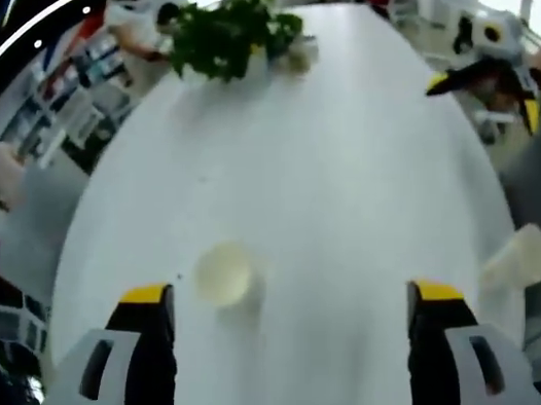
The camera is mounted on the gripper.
**What's the distance from my viewpoint to the point at (411, 157)? No need to be exact.**
0.33m

**Where along the depth axis is the point at (146, 221), counting from the camera? No need to be exact.**
0.42m

**What's the distance to the point at (443, 174) from the camera position? No need to be exact.**
0.29m

**What distance is the point at (247, 307) from the camera at? No need to be exact.**
0.28m

**Which is more close to camera, the point at (354, 146) or the point at (141, 35)?**
the point at (354, 146)

**Report the point-to-point distance between the point at (146, 221) and the point at (247, 307). No need to be exact.**
0.29m

